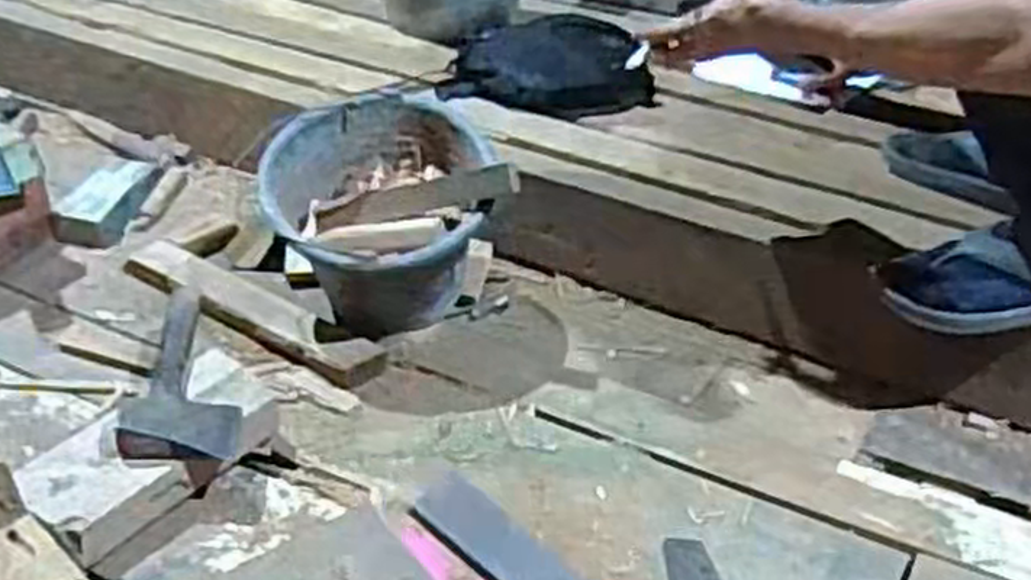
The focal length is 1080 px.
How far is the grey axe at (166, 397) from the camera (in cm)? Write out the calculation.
Edge pixels: (180, 288), (180, 461)
True span ≈ 17.2 cm
Apparent span = 461 − 288 = 173 px
Depth = focal length × true span ÷ apparent span = 1080 × 17.2 ÷ 173 = 107.4 cm
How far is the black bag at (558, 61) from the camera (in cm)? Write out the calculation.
Edge pixels: (457, 48), (655, 86)
True span ≈ 27.0 cm
Apparent span = √((655 − 457)² + (86 − 48)²) = 202 px
Depth = focal length × true span ÷ apparent span = 1080 × 27.0 ÷ 202 = 144.4 cm
